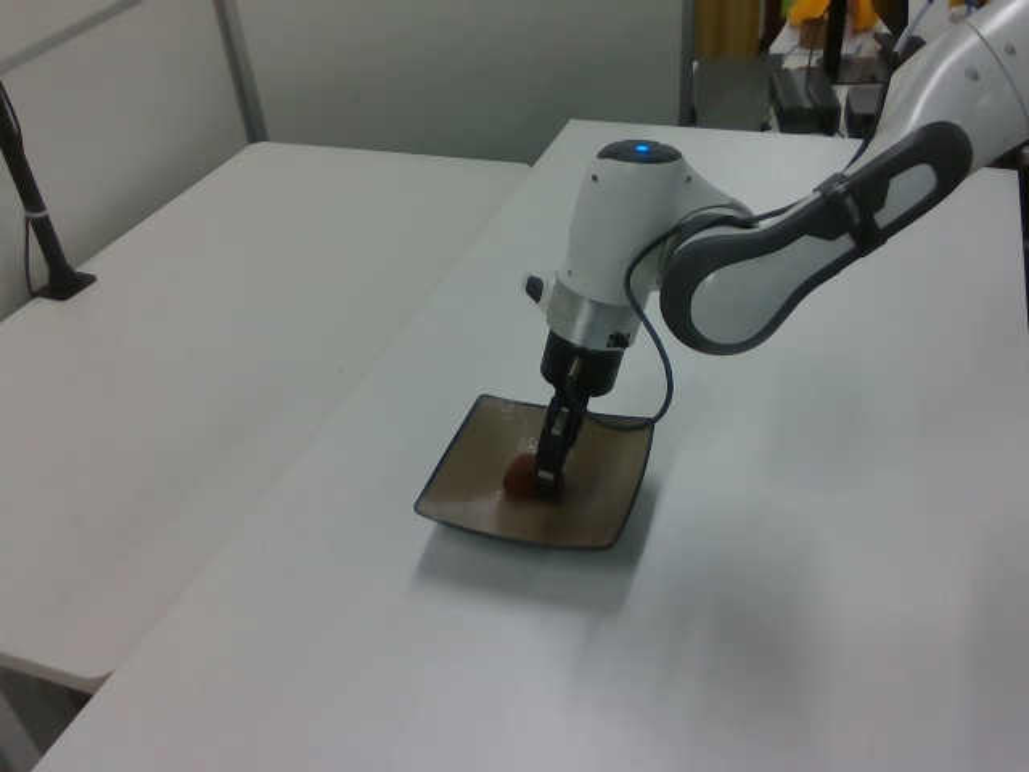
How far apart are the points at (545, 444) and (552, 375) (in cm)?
6.5
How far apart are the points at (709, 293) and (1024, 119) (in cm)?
27.6
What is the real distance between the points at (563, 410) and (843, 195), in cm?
32.2
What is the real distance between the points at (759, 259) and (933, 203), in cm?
13.9
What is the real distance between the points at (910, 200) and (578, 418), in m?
0.358
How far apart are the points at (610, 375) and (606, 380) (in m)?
0.005
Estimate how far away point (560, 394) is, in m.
0.924
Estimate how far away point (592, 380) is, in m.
0.913
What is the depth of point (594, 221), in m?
0.839
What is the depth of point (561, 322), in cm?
89.1
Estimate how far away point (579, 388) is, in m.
0.916
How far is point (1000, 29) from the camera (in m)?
0.749
